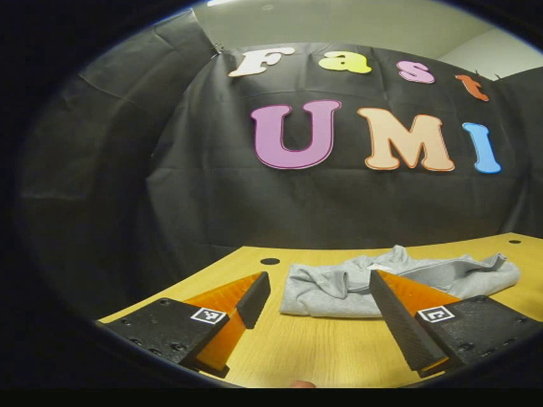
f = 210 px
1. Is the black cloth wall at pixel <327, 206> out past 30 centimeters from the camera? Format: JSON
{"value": true}
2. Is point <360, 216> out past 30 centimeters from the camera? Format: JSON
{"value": true}
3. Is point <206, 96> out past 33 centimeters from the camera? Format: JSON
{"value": true}
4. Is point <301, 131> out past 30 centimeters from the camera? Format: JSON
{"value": true}
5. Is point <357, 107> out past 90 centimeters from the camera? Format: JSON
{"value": false}
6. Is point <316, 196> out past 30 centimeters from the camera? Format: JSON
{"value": true}
